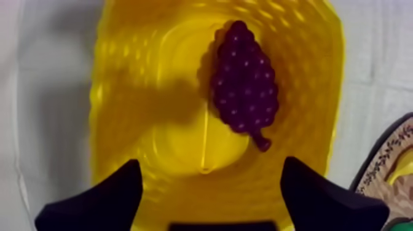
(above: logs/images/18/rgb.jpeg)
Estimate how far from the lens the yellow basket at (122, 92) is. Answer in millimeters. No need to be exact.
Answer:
215
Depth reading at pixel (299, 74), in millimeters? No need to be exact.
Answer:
215
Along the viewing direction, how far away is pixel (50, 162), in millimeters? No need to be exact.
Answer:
292
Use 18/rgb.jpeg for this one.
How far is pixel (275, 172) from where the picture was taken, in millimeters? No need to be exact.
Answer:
241
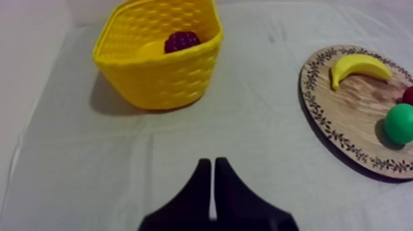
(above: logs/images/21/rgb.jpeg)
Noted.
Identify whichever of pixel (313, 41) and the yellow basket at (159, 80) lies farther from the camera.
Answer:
pixel (313, 41)
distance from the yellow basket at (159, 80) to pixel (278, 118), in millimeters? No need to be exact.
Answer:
186
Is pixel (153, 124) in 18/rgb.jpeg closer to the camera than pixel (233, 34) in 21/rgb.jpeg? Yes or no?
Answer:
yes
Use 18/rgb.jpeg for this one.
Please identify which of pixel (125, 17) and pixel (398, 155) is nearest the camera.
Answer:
pixel (125, 17)
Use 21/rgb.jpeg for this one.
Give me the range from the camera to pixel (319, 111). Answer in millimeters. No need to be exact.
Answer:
349
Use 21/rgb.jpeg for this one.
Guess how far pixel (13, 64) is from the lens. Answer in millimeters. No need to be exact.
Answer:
350
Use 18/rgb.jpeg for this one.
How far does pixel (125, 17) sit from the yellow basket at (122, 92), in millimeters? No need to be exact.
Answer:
71
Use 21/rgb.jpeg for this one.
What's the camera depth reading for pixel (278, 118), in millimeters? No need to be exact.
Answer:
358
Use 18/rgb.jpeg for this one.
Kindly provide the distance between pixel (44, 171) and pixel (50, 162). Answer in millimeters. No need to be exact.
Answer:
23
